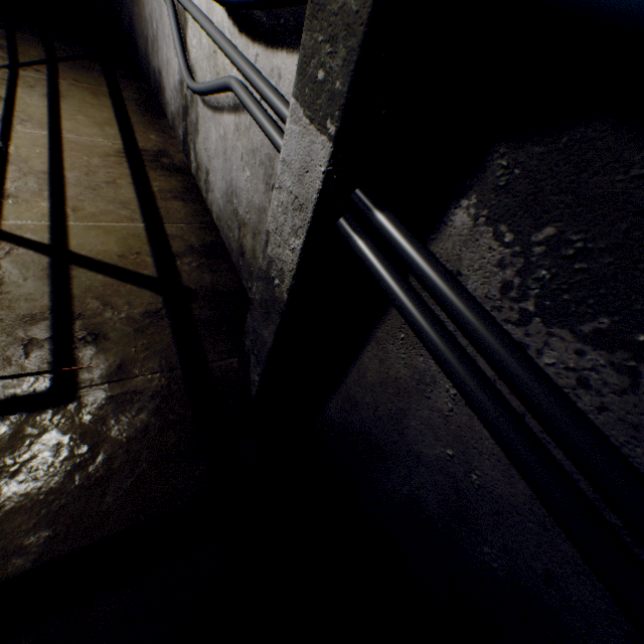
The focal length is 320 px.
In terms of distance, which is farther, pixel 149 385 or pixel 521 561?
pixel 149 385

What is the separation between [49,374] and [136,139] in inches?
102

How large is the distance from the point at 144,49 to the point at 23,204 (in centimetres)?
319

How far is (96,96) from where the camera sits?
3.36m

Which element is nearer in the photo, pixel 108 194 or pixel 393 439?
pixel 393 439

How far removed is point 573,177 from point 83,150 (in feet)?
11.0

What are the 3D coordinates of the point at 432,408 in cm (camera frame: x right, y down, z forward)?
(32, 25, 93)

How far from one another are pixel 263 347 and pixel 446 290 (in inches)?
36.1

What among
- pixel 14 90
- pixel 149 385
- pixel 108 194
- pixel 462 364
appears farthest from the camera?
pixel 14 90

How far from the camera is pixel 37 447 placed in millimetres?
1233

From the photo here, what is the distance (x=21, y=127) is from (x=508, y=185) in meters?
3.62

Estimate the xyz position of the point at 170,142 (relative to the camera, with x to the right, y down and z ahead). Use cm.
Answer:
(-151, -179, 320)

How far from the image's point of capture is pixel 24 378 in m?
1.38

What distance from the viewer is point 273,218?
1129 millimetres

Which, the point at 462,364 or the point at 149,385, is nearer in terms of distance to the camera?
the point at 462,364

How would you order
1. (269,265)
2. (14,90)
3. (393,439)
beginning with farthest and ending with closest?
(14,90) > (269,265) > (393,439)

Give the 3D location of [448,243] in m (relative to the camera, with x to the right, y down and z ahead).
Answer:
(0.31, -0.19, 0.79)

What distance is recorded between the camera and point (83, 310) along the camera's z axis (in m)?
1.68

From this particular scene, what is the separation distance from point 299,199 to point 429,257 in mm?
436

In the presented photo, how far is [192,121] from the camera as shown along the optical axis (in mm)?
2682

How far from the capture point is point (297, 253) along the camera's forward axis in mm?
1016

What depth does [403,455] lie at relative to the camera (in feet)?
3.50

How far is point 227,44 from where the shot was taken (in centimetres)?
157
